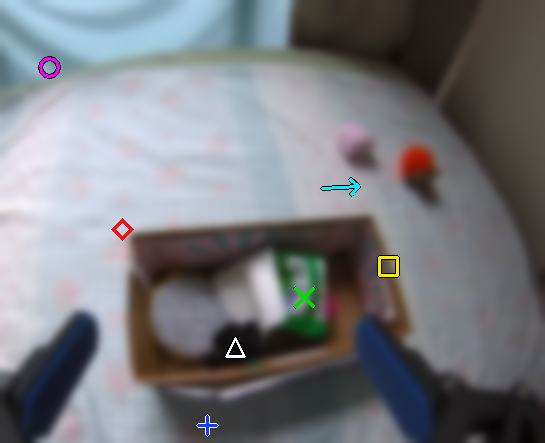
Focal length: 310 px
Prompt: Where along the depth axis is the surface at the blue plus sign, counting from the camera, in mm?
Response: 316 millimeters.

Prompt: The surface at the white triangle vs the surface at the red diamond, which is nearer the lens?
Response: That's the surface at the white triangle.

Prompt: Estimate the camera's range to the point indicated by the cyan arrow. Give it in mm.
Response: Depth: 556 millimeters.

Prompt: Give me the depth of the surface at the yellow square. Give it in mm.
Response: 371 millimeters.

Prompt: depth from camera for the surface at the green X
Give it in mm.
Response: Roughly 349 millimeters from the viewpoint.

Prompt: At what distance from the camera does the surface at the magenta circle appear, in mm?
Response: Close to 775 millimeters.

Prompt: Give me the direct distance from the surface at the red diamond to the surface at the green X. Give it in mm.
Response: 294 millimeters

